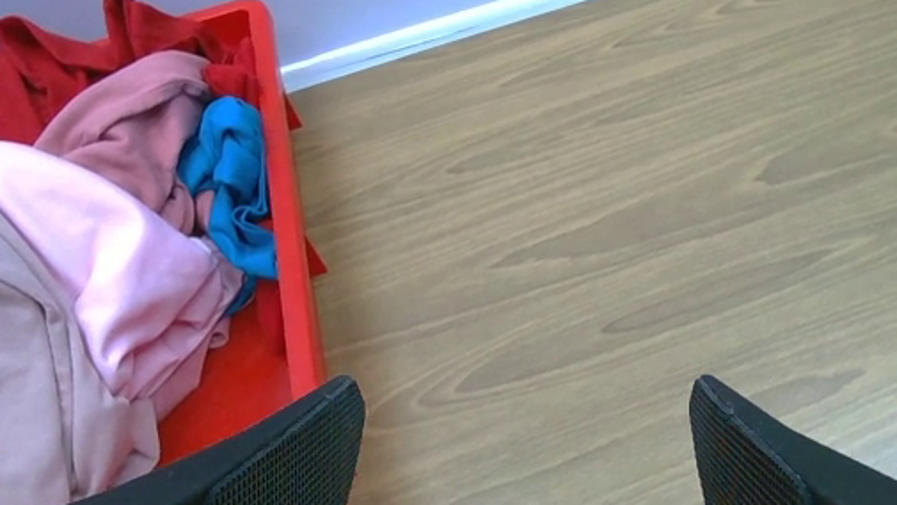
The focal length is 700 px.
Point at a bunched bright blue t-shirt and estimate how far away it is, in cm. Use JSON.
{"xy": [237, 191], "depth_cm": 41.7}
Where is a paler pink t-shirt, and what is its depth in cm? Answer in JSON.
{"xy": [112, 253], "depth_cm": 36.4}
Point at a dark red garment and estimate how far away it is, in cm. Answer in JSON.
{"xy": [139, 34], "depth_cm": 41.5}
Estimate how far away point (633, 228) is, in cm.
46.7
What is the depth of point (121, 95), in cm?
39.5
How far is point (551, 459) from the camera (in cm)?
39.1
